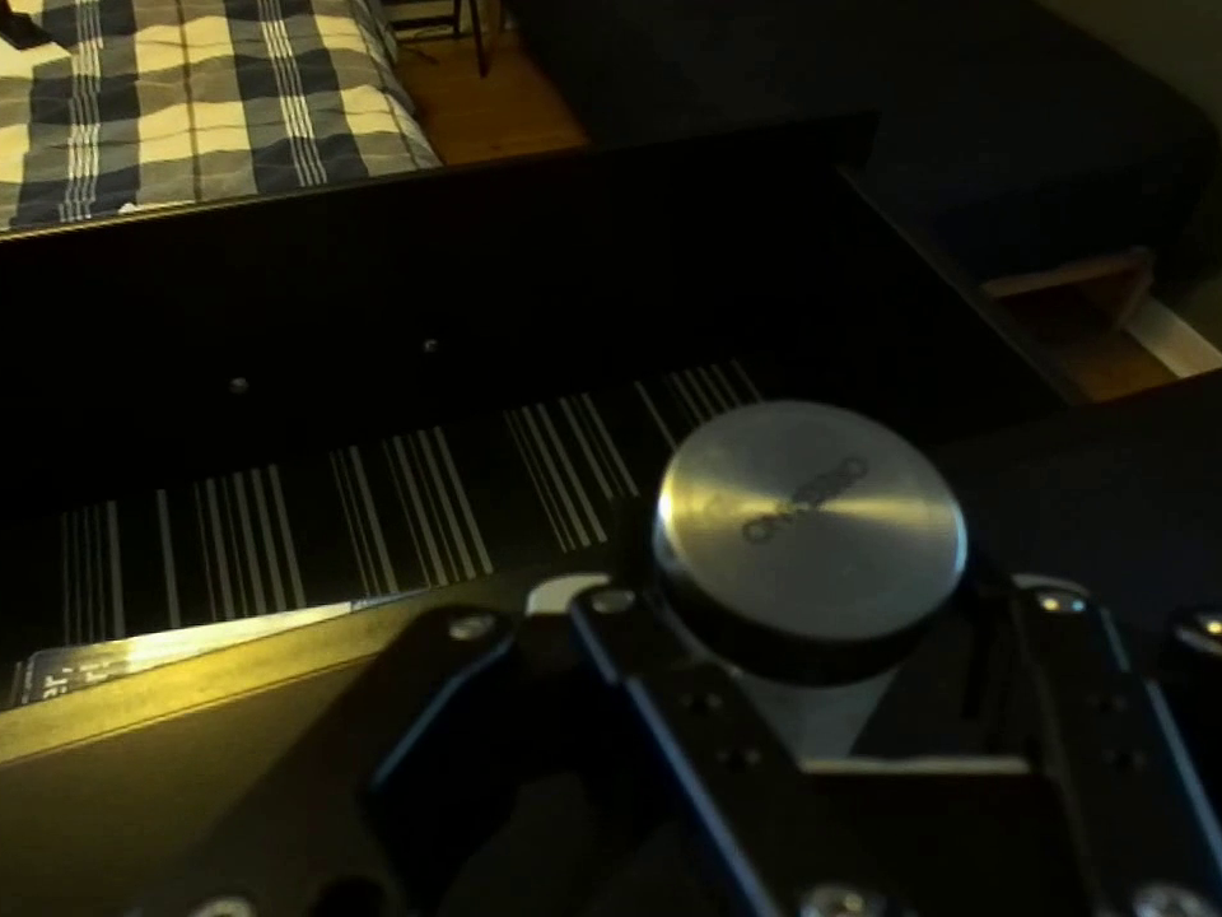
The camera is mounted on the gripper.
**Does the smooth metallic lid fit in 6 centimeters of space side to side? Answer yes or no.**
Yes

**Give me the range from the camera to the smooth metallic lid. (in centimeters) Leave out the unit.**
13.1

